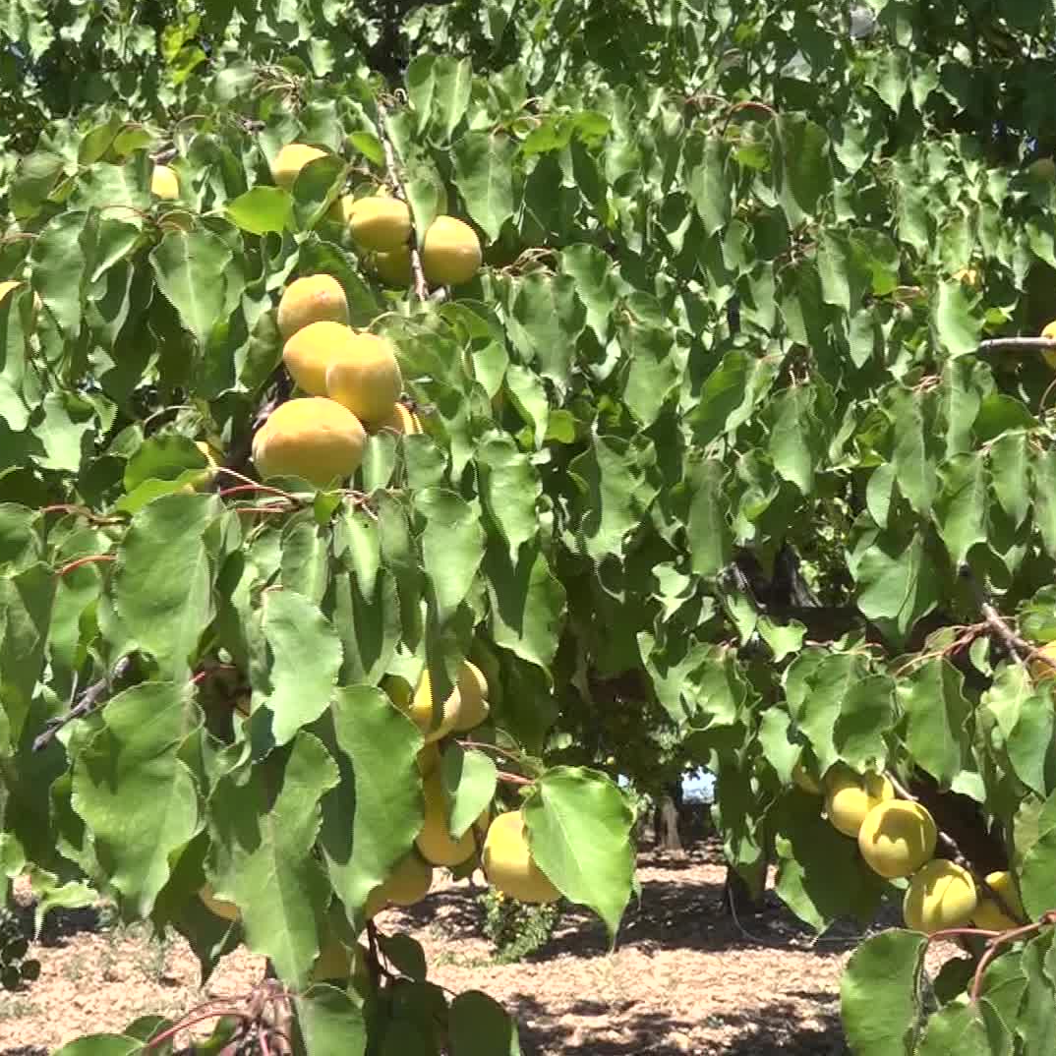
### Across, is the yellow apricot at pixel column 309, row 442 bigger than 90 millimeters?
no

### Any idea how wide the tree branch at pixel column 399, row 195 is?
6 millimeters

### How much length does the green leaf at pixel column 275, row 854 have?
82 millimeters

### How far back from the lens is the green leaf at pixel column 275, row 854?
739 millimeters

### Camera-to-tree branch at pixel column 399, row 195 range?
1089 millimeters

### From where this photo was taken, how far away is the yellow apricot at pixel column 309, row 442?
844 millimeters

